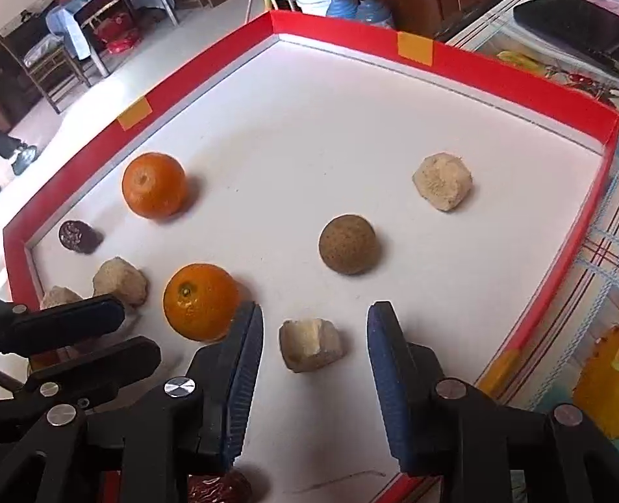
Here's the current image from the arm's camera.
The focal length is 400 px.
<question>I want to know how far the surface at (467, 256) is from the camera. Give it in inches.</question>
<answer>6.0 inches</answer>
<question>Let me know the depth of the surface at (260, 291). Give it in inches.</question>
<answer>6.6 inches</answer>
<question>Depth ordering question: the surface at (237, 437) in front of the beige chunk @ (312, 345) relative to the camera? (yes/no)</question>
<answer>Yes</answer>
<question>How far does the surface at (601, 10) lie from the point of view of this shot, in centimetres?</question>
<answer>20.8 centimetres</answer>
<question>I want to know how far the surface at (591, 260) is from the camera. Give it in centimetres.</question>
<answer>13.9 centimetres</answer>
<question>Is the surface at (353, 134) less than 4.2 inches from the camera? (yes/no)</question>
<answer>No</answer>
